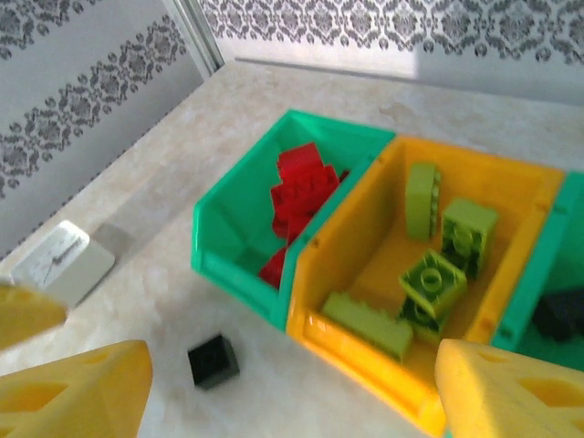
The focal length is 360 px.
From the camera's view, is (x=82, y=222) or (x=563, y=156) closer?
(x=563, y=156)

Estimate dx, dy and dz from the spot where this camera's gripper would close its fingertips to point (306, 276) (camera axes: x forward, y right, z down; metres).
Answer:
(0.153, 0.009, 0.001)

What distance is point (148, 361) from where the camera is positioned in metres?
0.09

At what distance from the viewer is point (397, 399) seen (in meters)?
0.22

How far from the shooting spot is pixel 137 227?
446 mm

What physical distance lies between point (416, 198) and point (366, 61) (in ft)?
0.99

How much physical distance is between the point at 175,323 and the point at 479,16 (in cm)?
43.6

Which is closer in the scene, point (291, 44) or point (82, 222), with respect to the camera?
point (82, 222)

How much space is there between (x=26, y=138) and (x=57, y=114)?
0.06 metres

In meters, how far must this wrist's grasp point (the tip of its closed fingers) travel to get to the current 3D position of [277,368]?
0.21

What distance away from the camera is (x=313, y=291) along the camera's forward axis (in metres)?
0.26

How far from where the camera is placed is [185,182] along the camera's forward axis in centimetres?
47.2

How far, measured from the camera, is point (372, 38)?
18.17 inches

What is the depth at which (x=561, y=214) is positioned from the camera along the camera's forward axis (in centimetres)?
21.2

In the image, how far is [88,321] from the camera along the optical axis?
14.81 inches

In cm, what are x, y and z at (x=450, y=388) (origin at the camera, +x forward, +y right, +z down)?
(8.8, 3.9, 4.1)

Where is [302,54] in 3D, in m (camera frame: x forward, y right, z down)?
(0.555, 0.016, -0.262)

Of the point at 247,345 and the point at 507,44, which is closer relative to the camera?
the point at 247,345

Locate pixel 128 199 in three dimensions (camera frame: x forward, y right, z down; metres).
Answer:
(0.488, -0.224, -0.032)

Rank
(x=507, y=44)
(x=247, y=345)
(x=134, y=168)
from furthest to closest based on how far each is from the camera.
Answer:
(x=134, y=168) > (x=507, y=44) > (x=247, y=345)

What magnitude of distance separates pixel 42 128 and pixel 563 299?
0.65 m

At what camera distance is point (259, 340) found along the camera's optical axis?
1.007 feet

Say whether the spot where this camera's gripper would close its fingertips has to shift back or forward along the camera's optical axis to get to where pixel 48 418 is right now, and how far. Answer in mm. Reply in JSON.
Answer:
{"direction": "back", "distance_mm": 36}

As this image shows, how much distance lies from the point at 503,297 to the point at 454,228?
7.3 cm

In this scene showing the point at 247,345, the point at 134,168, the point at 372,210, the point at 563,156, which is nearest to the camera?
the point at 372,210

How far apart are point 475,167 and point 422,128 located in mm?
159

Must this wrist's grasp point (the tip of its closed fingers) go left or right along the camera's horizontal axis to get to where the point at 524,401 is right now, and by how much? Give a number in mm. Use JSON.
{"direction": "right", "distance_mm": 40}
